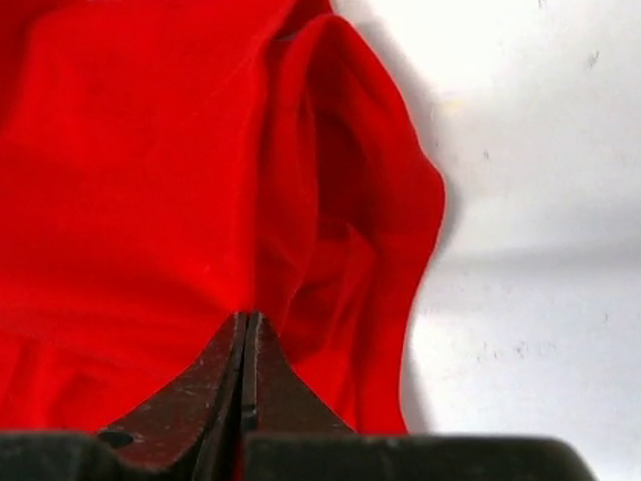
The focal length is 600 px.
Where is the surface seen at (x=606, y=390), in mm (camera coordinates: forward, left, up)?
(218, -101, -53)

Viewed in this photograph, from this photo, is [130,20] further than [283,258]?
Yes

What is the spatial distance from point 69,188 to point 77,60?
1.98 inches

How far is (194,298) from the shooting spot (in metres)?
0.22

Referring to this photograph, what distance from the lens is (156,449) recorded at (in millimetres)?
68

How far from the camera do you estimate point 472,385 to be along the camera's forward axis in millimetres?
228

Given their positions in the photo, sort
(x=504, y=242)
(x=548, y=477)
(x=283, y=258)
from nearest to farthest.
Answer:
(x=548, y=477) < (x=283, y=258) < (x=504, y=242)

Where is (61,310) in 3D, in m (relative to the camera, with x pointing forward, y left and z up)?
(0.220, 0.098, -0.027)

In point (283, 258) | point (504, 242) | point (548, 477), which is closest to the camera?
point (548, 477)

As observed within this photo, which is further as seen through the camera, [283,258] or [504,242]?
[504,242]

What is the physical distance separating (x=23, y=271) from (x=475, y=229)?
171mm

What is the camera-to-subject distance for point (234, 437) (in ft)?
0.26

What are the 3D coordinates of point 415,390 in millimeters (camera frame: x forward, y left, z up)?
(233, -36, -58)

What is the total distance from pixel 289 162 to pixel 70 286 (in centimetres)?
9.8

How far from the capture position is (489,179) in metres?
0.21

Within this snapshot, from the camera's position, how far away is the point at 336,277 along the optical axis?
213 millimetres

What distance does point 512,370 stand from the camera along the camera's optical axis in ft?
0.73

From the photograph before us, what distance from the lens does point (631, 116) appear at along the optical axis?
0.656ft

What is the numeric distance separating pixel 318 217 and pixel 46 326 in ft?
0.37

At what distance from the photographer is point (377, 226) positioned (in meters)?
0.22

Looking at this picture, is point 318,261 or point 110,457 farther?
point 318,261

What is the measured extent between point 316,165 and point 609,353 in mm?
122

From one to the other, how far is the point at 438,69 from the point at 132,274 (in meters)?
0.13
